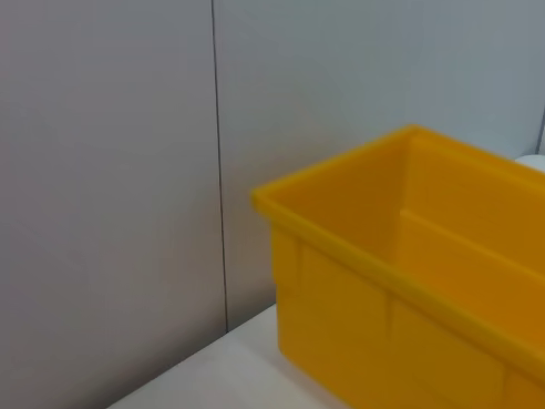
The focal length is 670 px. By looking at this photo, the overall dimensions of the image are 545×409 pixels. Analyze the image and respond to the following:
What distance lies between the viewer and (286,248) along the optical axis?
362mm

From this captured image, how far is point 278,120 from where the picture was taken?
1.367 feet

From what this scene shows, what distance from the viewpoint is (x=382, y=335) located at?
0.327 meters

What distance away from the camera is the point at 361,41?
17.27 inches

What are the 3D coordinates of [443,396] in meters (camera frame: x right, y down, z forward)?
(0.079, 0.088, 0.311)

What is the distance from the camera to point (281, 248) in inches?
14.37

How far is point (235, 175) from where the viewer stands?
411 mm

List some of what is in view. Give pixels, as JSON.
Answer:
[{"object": "yellow bin", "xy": [461, 295]}]

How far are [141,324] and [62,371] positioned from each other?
0.167 ft

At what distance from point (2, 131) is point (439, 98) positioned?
338 millimetres

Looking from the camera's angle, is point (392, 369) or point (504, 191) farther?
point (504, 191)

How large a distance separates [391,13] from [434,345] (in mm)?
240

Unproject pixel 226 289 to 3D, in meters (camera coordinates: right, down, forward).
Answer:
(-0.030, 0.057, 0.448)

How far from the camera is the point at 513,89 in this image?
601mm

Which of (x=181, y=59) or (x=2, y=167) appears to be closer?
(x=2, y=167)

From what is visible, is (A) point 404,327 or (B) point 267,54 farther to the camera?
(B) point 267,54

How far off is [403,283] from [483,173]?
0.431ft

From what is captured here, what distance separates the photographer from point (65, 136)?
0.325 metres
